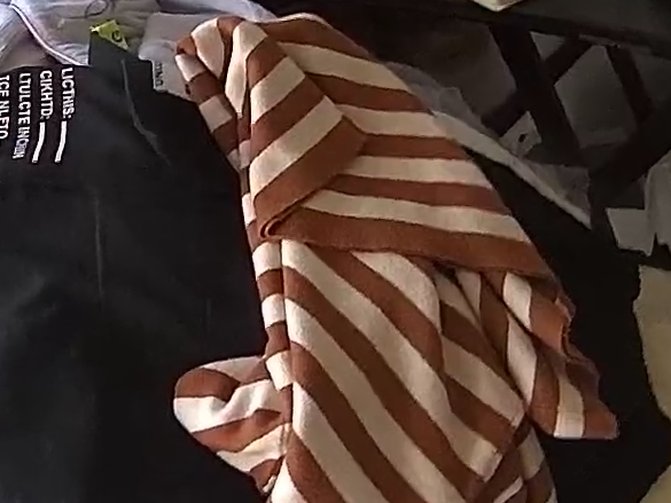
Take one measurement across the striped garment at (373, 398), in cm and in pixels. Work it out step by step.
Real span ~ 21.5 cm
Edges: (198, 439), (576, 352)
Apparent span = sqrt((576 - 198)**2 + (439 - 352)**2) = 388 px
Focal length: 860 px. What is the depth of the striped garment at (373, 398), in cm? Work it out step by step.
Depth = focal length * real span / apparent span = 860 * 21.5 / 388 = 47.7 cm
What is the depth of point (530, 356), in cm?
45.3
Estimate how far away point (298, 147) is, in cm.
46.9
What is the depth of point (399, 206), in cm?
47.5
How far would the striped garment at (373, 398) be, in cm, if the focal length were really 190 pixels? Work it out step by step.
Depth = focal length * real span / apparent span = 190 * 21.5 / 388 = 10.5 cm
